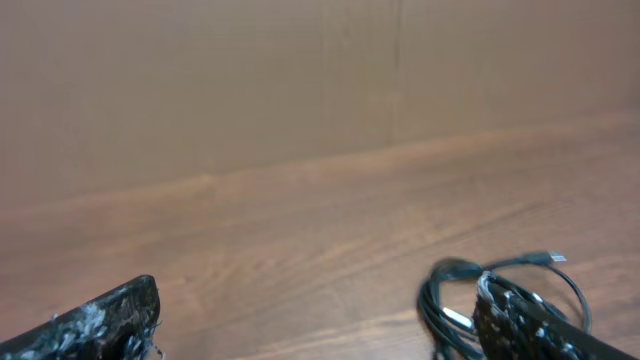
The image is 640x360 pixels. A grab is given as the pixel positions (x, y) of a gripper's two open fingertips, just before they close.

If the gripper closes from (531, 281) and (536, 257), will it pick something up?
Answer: Yes

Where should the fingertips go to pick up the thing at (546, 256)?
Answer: [[515, 253], [549, 285]]

